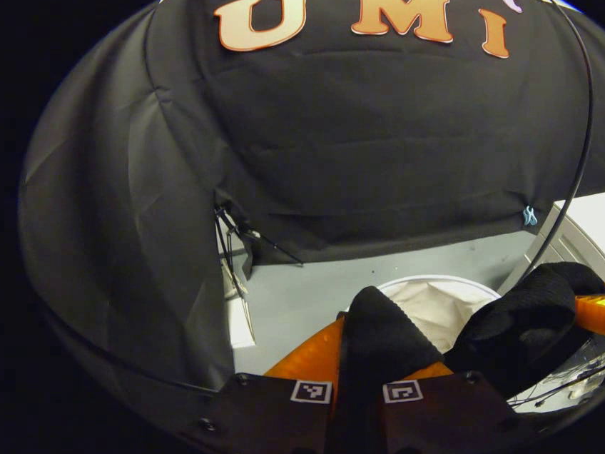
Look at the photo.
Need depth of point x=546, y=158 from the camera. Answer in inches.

22.1

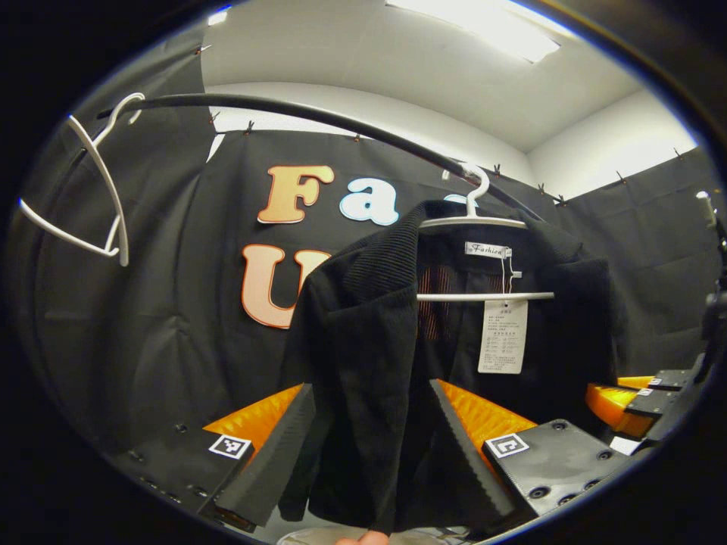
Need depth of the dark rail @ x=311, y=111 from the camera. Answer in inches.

7.7

